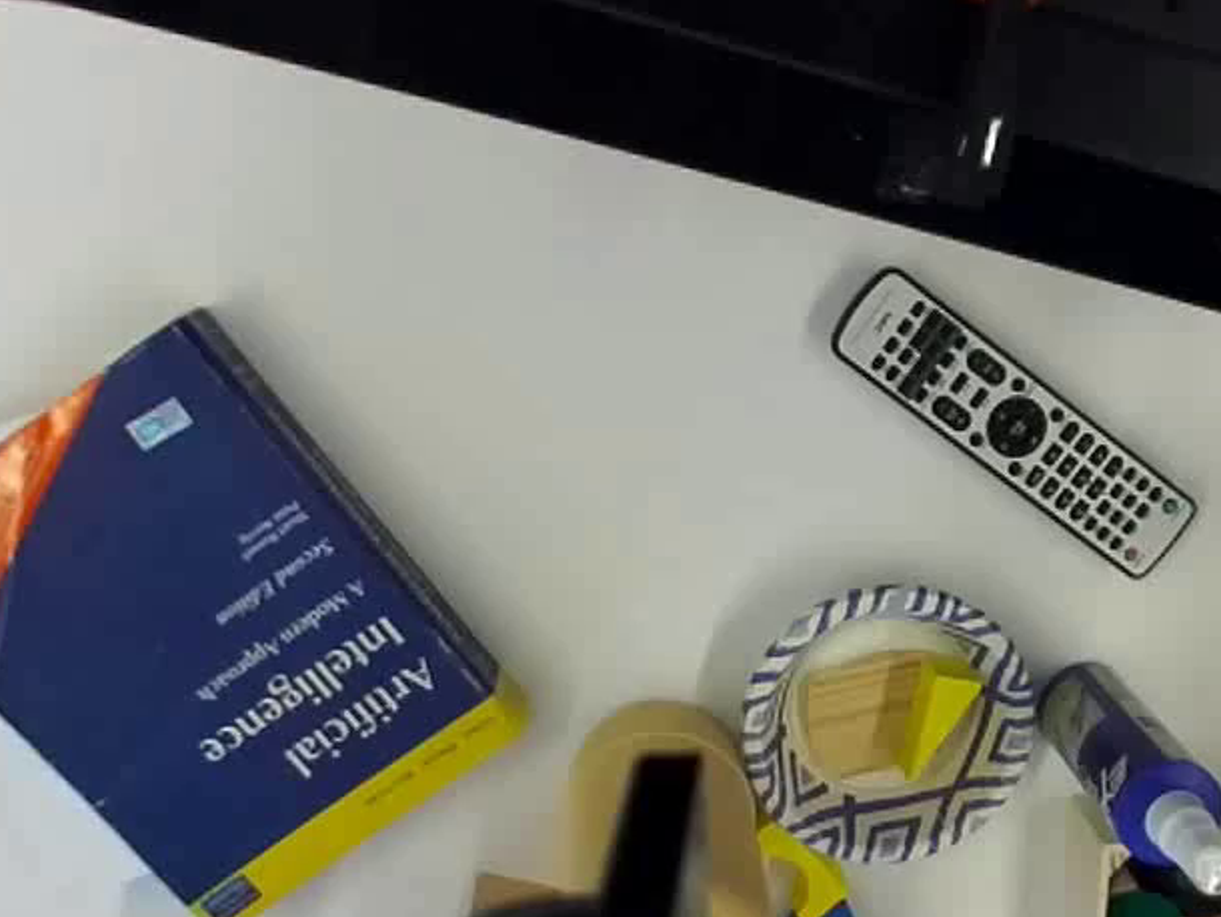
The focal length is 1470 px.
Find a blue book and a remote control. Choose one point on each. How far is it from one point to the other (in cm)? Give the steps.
Blue book: pixel (179, 619), depth ≈ 67.3 cm
Remote control: pixel (1015, 423), depth ≈ 72.1 cm
Offset across the image ≈ 40.1 cm
Depth offset = 72.1 − 67.3 = 4.8 cm
Straight-line distance = √(offset across the image² + depth offset²) = √(40.1² + 4.8²) = 40.4 cm
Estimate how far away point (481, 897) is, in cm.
78.1
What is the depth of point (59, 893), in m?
0.750
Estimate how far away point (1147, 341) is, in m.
0.737
